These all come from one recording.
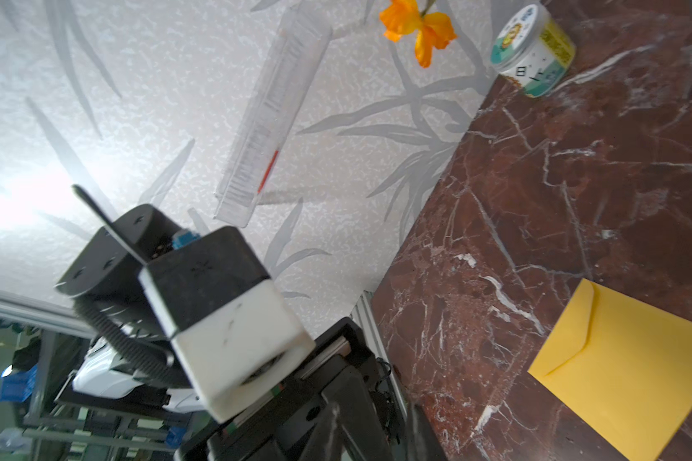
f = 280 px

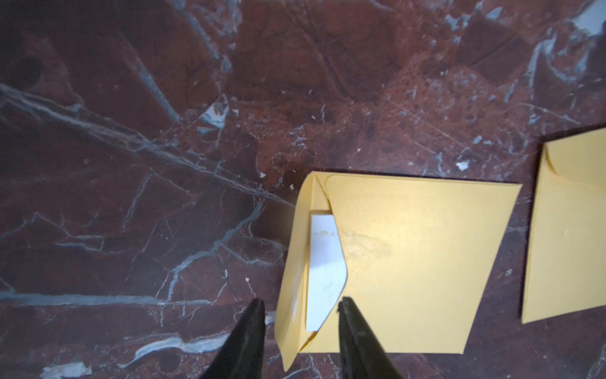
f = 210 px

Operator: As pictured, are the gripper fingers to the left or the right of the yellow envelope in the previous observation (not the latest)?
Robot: Left
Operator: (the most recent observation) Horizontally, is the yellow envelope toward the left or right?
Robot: Right
